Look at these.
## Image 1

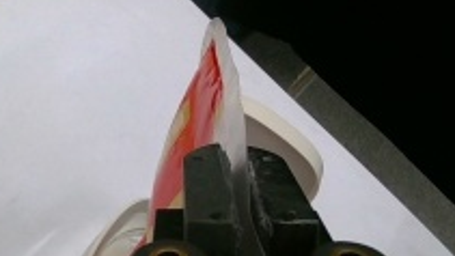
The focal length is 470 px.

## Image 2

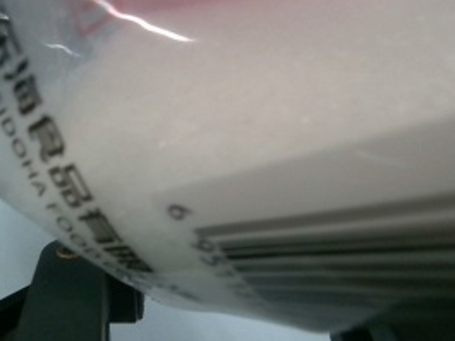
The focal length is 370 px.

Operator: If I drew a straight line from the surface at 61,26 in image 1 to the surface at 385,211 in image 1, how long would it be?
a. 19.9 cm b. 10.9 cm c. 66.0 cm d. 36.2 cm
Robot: d
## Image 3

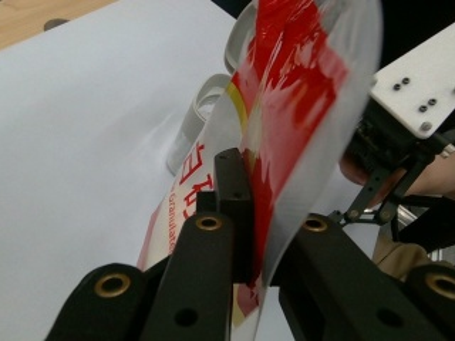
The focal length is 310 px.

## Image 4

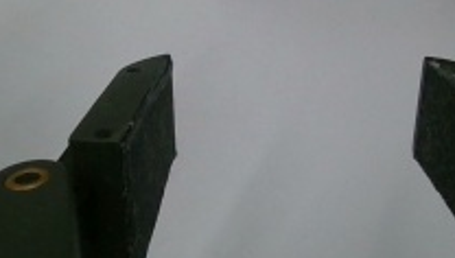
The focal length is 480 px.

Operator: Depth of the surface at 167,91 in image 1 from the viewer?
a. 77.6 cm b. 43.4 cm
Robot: b
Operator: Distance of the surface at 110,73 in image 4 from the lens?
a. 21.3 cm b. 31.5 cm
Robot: a
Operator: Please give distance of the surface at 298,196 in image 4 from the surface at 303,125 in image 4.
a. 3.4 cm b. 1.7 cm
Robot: a
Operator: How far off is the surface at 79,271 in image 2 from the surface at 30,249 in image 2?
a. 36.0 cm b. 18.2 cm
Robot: b
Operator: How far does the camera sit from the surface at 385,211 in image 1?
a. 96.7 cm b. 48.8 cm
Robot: b
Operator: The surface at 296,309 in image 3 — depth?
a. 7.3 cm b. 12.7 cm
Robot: a
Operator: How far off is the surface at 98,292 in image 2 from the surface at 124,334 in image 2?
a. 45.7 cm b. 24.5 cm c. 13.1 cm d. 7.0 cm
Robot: c
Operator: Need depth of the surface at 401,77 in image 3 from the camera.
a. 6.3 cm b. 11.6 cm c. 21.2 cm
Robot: c
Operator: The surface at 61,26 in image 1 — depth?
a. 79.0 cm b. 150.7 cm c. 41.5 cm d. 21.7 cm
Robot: c
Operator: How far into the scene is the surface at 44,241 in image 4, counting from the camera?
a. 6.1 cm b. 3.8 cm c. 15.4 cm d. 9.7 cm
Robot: a
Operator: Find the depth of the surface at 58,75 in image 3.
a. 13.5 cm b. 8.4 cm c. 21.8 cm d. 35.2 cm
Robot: d
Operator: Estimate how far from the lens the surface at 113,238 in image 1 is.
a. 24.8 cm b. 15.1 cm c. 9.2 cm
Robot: a
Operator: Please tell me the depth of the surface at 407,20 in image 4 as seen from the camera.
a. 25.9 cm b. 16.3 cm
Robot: a
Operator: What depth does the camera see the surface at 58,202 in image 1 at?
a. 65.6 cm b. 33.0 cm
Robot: b
